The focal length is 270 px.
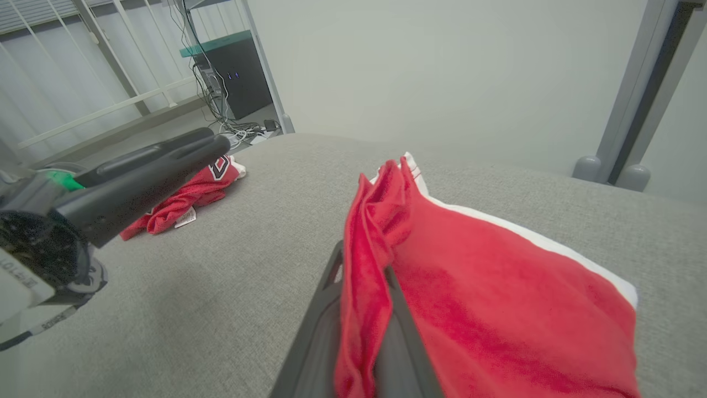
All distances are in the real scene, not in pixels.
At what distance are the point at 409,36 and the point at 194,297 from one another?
25.55 inches

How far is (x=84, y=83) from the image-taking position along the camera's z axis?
2.101 meters

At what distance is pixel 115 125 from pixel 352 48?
2666mm

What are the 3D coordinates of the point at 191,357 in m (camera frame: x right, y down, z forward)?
(-0.112, 0.094, 0.188)

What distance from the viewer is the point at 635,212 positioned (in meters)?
0.218

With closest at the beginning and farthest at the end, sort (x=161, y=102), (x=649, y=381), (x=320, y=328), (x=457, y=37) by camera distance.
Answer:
(x=320, y=328), (x=649, y=381), (x=457, y=37), (x=161, y=102)

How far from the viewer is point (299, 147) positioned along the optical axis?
46.3cm

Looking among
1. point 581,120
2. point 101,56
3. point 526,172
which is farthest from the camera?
point 101,56

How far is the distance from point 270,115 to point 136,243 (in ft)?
6.415

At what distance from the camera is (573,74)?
0.447 m

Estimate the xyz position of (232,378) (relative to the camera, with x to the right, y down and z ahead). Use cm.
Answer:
(-7.6, 9.8, 17.0)

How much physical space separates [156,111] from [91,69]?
1.729 ft

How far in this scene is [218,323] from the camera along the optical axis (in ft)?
0.666

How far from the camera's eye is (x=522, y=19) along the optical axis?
44.9cm

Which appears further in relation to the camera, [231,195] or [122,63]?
[122,63]

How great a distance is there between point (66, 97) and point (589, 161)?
3231 millimetres

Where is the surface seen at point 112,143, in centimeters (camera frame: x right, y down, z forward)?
(-207.6, -67.8, 230.3)

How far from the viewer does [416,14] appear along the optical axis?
1.828 feet

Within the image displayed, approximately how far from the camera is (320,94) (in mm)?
880

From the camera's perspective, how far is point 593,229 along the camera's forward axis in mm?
208

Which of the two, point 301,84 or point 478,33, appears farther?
point 301,84

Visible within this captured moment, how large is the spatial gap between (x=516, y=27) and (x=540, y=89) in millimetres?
117

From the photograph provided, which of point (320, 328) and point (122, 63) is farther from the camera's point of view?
point (122, 63)
